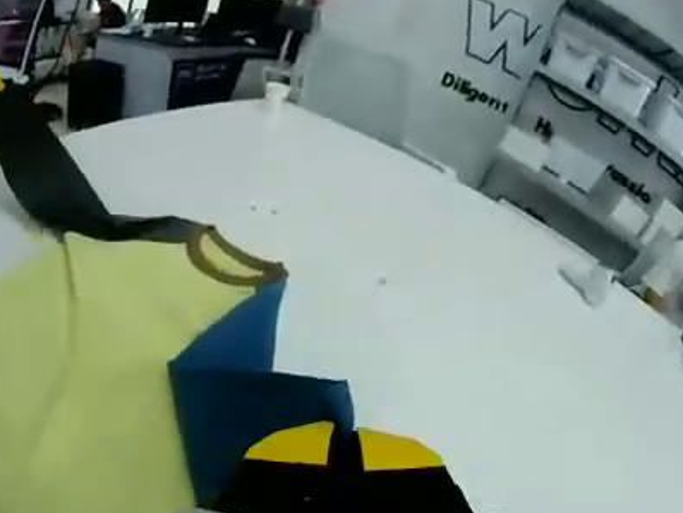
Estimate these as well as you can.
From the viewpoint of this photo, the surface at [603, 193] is 186.2 centimetres away.
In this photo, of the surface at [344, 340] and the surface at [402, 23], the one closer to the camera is the surface at [344, 340].
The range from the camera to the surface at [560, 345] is 50.1 centimetres.
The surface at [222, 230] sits 48.3 centimetres from the camera.
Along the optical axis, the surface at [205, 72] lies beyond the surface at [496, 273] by 144.0 centimetres.
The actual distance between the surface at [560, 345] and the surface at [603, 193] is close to 197.5 centimetres.
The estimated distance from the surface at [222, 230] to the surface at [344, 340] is 22.9 centimetres.
